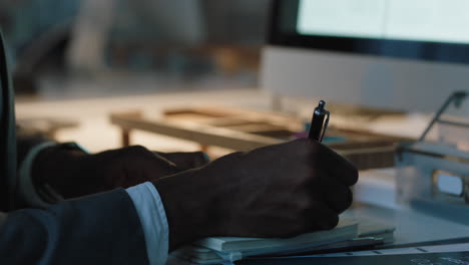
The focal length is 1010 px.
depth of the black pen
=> about 84 centimetres
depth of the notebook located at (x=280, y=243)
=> about 81 centimetres
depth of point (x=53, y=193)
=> about 109 centimetres
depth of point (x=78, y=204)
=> about 80 centimetres
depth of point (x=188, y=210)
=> about 82 centimetres
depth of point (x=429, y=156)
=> about 104 centimetres
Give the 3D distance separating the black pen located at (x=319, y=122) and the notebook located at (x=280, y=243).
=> about 11 centimetres
